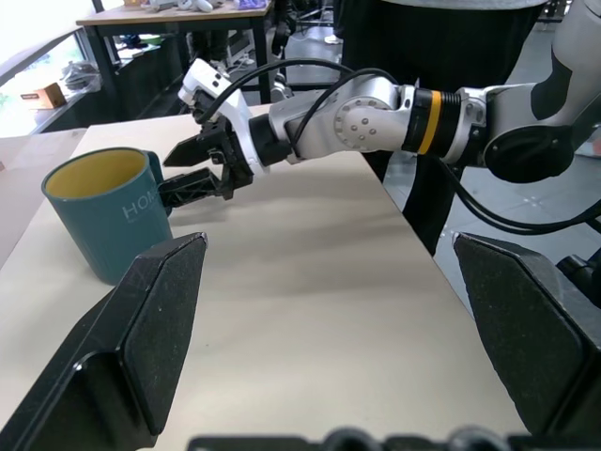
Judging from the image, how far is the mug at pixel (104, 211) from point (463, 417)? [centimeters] about 27.4cm
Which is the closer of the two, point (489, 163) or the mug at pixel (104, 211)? the mug at pixel (104, 211)
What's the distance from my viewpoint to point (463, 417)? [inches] about 8.5in
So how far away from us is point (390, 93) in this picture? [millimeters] about 316mm
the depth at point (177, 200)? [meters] about 0.346m
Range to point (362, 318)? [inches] about 10.9in
